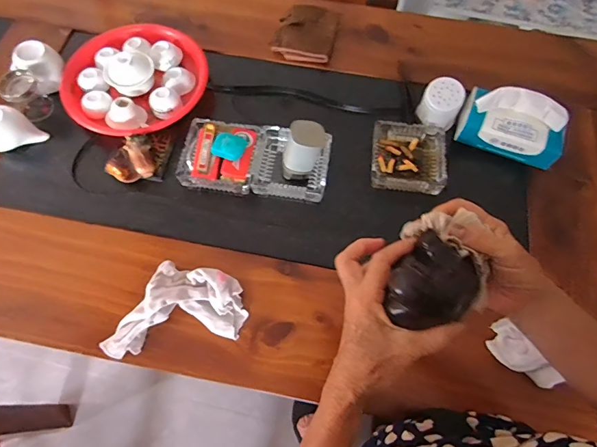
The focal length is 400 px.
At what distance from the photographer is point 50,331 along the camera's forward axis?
56.9 centimetres

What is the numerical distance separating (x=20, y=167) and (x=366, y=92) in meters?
0.64

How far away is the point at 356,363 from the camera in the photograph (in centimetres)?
31.9

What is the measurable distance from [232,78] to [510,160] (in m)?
0.53

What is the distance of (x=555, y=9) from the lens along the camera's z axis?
1.06m

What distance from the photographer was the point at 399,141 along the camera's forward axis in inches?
27.48

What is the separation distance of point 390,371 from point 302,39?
664mm

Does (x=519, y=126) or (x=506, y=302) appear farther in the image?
(x=519, y=126)

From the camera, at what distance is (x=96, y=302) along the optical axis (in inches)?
23.36

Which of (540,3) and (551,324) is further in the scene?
(540,3)

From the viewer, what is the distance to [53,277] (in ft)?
1.99

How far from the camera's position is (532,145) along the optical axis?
2.104 ft

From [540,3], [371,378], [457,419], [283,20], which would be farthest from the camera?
[540,3]

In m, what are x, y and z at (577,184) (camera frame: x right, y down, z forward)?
(0.467, -0.065, 0.665)

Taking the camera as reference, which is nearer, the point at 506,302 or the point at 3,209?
the point at 506,302

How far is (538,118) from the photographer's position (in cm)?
64.1

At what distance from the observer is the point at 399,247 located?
353 millimetres

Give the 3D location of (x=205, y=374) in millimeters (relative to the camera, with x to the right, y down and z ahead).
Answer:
(-128, 209, 553)

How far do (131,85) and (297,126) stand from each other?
0.32 m

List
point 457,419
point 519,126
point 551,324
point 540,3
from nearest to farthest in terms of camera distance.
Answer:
point 551,324
point 457,419
point 519,126
point 540,3

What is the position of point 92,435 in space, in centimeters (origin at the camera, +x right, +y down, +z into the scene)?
(-58.7, 60.6, 114.5)

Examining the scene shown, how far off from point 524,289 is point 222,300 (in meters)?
0.37

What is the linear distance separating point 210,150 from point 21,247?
12.98 inches
